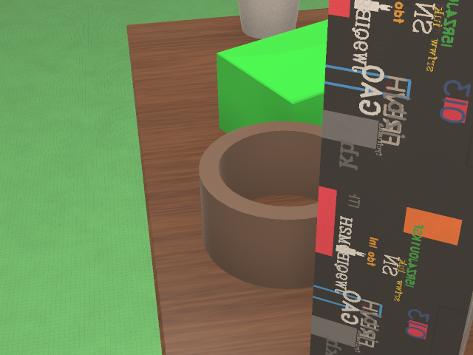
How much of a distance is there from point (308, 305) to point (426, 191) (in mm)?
170

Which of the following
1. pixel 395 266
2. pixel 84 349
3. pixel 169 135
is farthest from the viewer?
pixel 84 349

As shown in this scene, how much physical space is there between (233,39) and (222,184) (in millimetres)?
297

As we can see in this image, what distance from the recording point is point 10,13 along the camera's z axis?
2.36 meters

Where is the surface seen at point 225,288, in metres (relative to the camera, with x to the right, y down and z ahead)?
(-0.006, 0.061, 0.407)

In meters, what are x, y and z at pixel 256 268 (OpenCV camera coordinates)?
(0.011, 0.049, 0.401)

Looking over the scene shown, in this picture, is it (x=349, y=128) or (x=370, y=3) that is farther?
(x=349, y=128)

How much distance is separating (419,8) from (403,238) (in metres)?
0.08

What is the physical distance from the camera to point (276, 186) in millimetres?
473

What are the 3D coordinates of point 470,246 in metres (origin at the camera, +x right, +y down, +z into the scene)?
(0.077, 0.023, 0.244)

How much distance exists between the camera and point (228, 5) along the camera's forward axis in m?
2.38

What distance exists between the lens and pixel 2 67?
204.6 centimetres

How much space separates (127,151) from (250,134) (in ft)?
4.15

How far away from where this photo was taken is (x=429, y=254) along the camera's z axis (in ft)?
0.83

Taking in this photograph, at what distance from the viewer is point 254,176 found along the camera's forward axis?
18.25 inches

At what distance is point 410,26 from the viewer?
0.21m

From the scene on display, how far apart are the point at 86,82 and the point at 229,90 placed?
59.67 inches

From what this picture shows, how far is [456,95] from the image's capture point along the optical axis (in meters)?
0.22

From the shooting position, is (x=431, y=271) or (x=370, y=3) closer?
(x=370, y=3)

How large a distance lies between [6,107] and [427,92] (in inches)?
69.50

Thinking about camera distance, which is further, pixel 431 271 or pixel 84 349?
pixel 84 349

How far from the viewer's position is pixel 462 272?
0.25m

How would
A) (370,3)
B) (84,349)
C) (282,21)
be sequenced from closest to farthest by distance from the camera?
(370,3)
(282,21)
(84,349)
